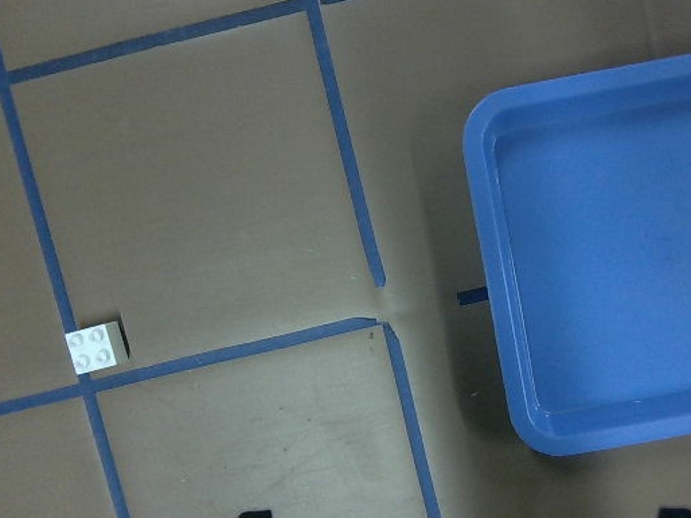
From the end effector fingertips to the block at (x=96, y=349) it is 0.419 m.
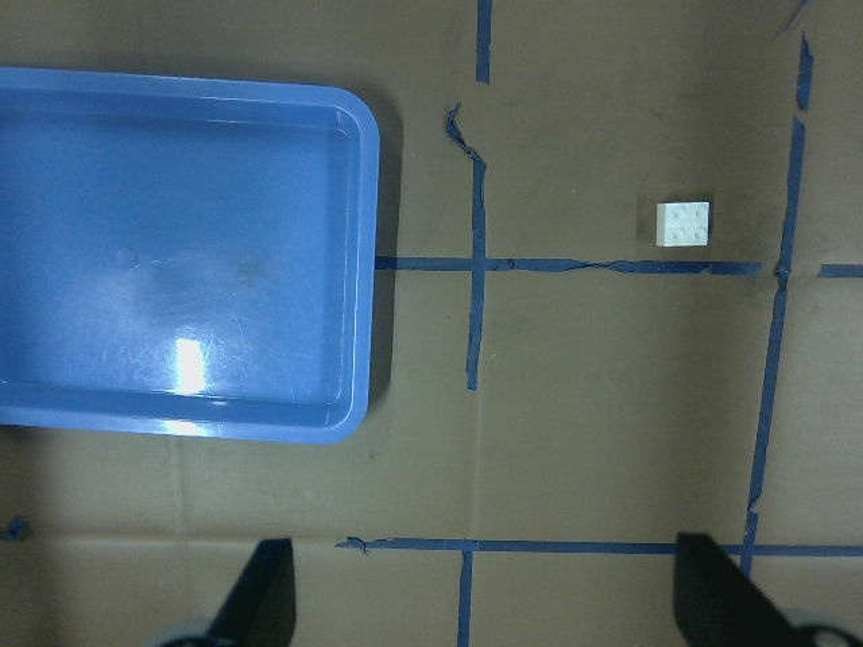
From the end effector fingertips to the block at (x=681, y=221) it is 0.368 m.
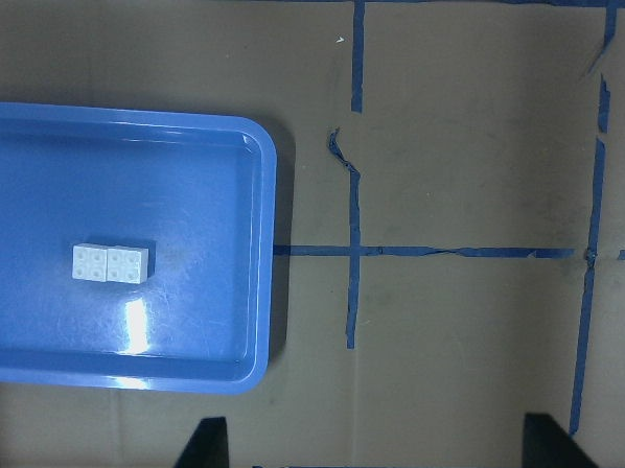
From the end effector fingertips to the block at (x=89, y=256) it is 0.395 m.
